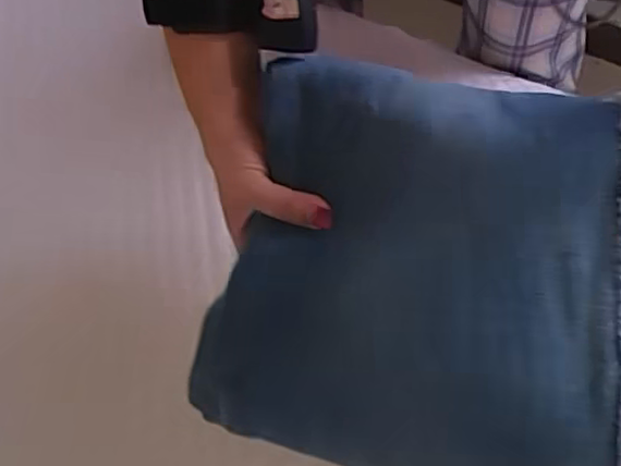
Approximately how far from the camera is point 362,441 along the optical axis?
393 millimetres

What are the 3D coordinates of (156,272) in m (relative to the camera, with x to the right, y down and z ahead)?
(-0.118, 0.027, 0.574)

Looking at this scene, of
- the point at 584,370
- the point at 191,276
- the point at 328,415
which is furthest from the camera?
the point at 191,276

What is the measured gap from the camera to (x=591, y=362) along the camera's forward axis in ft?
1.161

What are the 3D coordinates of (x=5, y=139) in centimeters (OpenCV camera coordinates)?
(-26.4, -8.7, 64.5)

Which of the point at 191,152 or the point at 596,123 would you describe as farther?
the point at 191,152

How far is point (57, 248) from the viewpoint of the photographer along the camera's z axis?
23.19 inches

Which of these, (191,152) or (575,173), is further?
(191,152)

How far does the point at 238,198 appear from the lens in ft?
1.467

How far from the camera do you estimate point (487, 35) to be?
61.9cm

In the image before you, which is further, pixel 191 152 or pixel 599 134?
pixel 191 152

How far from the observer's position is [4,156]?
0.641 meters

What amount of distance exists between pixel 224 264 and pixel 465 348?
26.1 centimetres

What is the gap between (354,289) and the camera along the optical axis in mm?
395

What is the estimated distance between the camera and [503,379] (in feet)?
1.198

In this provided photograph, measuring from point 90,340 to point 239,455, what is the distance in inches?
5.48

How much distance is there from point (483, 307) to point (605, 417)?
8.3cm

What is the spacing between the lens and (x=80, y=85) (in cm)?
67.0

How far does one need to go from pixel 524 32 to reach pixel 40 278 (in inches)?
18.07

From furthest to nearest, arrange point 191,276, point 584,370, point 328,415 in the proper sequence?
point 191,276
point 328,415
point 584,370

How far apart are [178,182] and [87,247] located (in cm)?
8.6

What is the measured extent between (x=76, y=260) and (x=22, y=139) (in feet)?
0.468

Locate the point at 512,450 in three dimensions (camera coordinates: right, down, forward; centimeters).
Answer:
(10.9, 11.4, 36.9)
